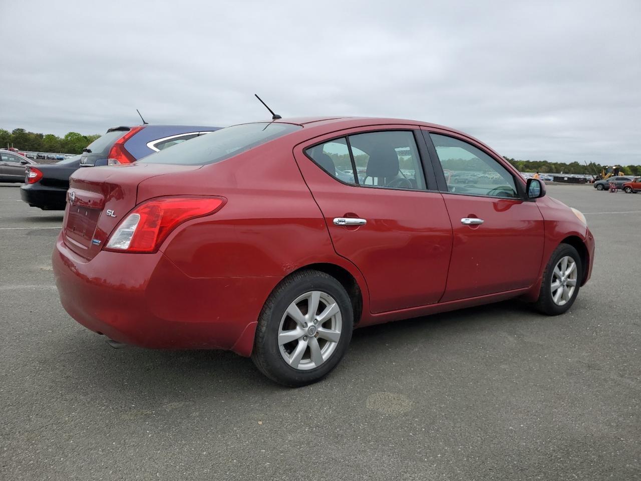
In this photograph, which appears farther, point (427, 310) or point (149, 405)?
point (427, 310)

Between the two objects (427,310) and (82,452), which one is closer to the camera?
(82,452)

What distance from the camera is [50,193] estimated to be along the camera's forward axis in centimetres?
921

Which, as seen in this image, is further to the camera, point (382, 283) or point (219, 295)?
point (382, 283)

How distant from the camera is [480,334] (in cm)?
431

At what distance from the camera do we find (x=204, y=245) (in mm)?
2713

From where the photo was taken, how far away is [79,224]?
3146 millimetres

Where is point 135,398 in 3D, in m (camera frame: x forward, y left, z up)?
(2.98, 1.00, -0.86)

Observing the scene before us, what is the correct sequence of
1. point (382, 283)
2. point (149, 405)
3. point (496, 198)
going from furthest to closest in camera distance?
point (496, 198) → point (382, 283) → point (149, 405)

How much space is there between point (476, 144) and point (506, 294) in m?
1.23

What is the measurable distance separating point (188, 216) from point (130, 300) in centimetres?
49

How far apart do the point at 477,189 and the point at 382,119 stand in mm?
954

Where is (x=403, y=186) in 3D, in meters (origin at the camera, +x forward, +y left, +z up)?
(3.71, -0.56, 0.36)

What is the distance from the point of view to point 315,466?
2.39 m

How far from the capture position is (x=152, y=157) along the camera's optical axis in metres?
3.80

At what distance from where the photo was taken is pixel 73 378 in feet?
10.5

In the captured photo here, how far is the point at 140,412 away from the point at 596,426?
2.35 meters

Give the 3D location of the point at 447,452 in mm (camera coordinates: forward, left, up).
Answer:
(2537, -587, -981)

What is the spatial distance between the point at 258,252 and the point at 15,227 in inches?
312

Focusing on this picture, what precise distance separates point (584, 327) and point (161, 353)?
11.1 feet

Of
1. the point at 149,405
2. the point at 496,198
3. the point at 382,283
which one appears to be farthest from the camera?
the point at 496,198

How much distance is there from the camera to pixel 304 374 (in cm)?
316

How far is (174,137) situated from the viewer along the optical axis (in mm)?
8102
